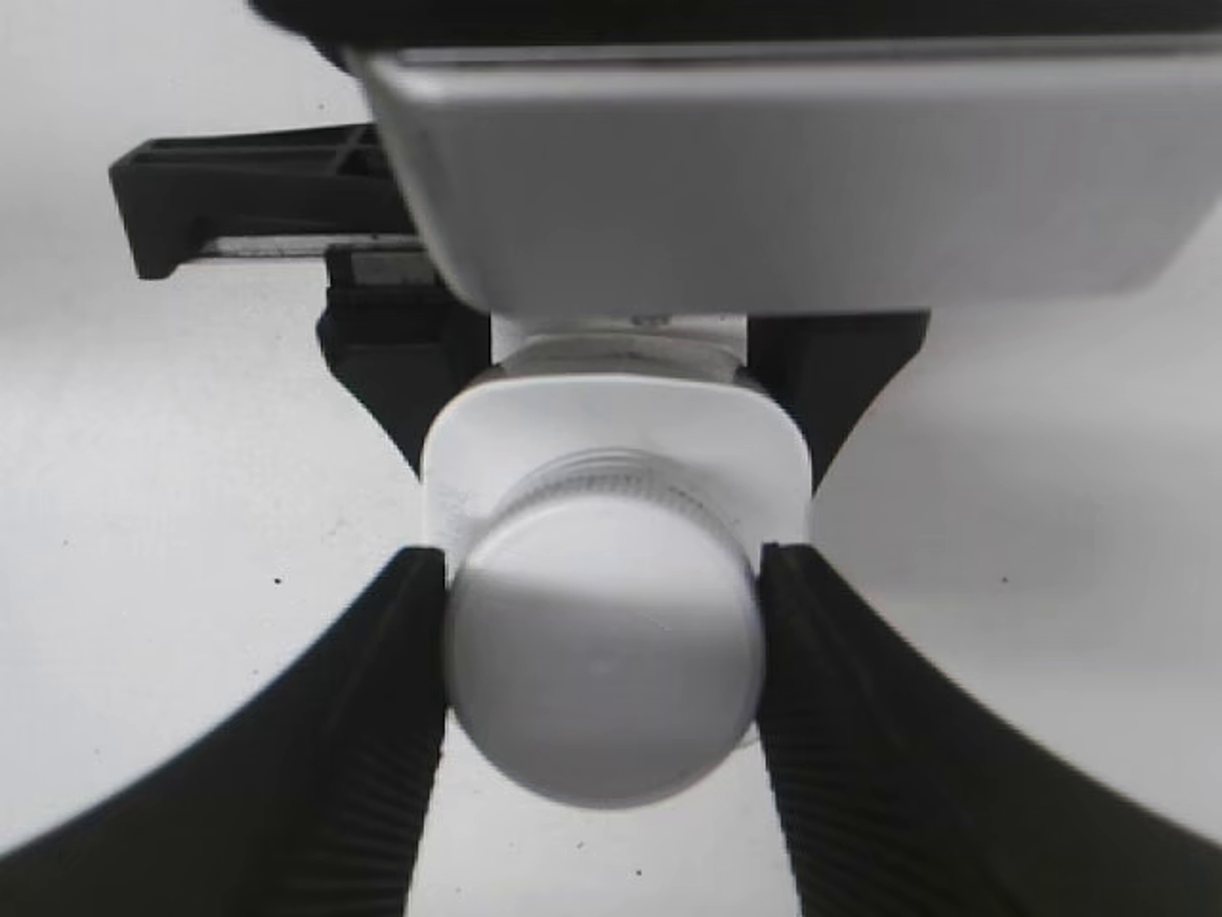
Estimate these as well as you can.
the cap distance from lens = 10.3 cm
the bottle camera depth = 12.7 cm
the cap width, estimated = 3.5 cm
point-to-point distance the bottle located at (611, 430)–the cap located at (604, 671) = 3.6 cm
